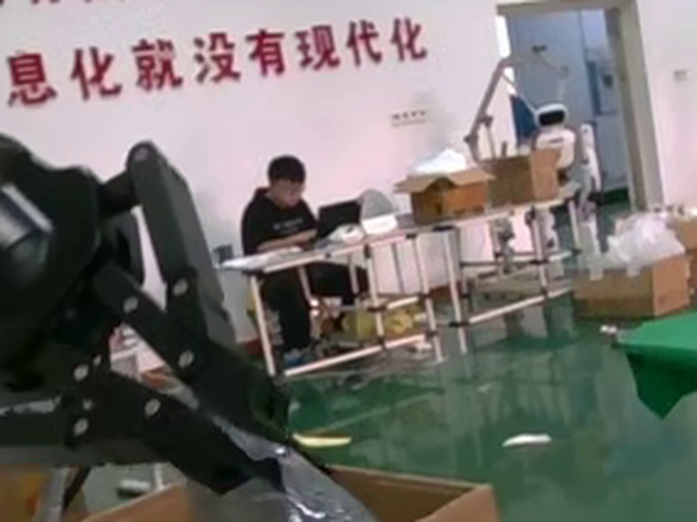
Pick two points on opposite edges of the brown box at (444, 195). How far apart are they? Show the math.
Real size ≈ 40.6 cm
Edge pixels: (411, 200), (489, 190)
Size in the image = sqrt((489 - 411)^2 + (200 - 190)^2) = 79 px
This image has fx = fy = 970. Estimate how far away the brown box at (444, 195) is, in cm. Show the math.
Depth = focal length * real size / size in the image = 970 * 40.6 / 79 = 498.5 cm
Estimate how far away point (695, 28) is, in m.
6.99
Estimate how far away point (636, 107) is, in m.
6.87
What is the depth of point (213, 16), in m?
5.43
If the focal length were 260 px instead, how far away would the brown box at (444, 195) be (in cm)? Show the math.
Depth = focal length * real size / size in the image = 260 * 40.6 / 79 = 133.6 cm
